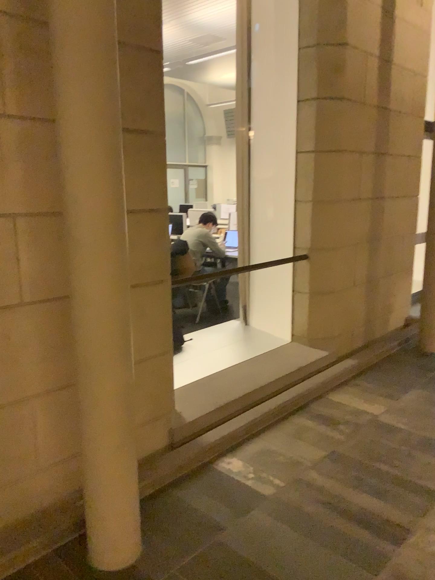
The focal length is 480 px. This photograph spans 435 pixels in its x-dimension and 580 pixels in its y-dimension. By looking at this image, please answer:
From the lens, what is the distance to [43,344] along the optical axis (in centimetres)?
219

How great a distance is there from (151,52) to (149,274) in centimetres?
109

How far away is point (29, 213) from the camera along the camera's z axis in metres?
2.05

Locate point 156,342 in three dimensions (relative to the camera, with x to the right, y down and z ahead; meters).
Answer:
(-0.33, 0.32, 2.62)

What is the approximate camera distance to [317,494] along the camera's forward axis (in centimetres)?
235

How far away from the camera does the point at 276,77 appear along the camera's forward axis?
13.3 feet

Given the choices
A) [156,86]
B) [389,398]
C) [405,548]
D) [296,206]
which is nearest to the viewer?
[405,548]

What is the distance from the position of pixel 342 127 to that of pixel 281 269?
1312mm

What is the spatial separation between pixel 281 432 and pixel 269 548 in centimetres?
99

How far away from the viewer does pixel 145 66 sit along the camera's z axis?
235 centimetres

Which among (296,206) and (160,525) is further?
(296,206)

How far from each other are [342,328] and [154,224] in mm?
2391

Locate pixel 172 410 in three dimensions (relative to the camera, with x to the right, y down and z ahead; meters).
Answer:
(-0.27, 0.76, 2.91)

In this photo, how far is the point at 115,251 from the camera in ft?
5.69

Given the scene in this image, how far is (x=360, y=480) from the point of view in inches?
96.7

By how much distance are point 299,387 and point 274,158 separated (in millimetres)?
2000

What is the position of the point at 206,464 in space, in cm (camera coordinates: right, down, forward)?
(-6, 98, 261)

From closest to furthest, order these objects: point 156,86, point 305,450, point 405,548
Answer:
1. point 405,548
2. point 156,86
3. point 305,450

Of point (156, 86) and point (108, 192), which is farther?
point (156, 86)

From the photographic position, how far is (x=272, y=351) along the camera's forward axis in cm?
403

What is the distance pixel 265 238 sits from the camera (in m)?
4.43

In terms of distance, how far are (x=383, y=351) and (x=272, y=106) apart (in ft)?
7.81

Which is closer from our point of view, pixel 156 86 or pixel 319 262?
pixel 156 86
